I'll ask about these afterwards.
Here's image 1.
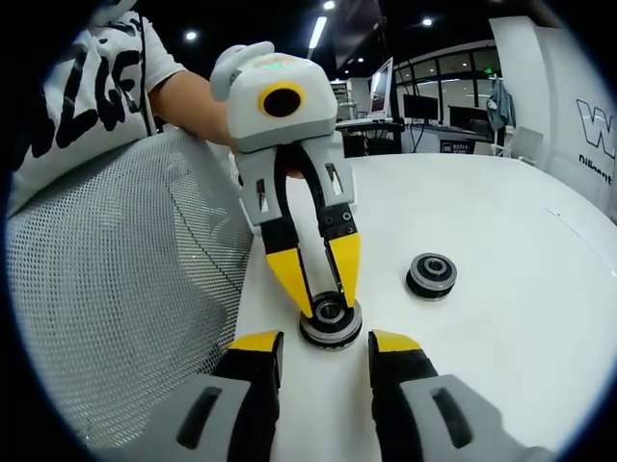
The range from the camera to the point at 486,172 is 411 millimetres.
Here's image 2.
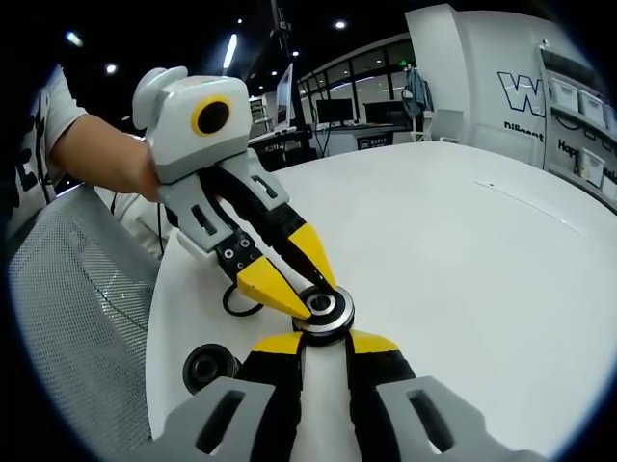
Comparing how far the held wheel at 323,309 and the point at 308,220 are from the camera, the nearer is the held wheel at 323,309.
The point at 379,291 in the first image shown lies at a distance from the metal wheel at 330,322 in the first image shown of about 60 millimetres.
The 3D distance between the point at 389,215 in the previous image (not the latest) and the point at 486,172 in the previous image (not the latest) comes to 431 millimetres.
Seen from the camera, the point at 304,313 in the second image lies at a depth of 116 millimetres.
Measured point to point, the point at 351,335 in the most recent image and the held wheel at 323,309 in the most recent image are 31 millimetres apart.
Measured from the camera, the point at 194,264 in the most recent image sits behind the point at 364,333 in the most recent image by 131 millimetres.
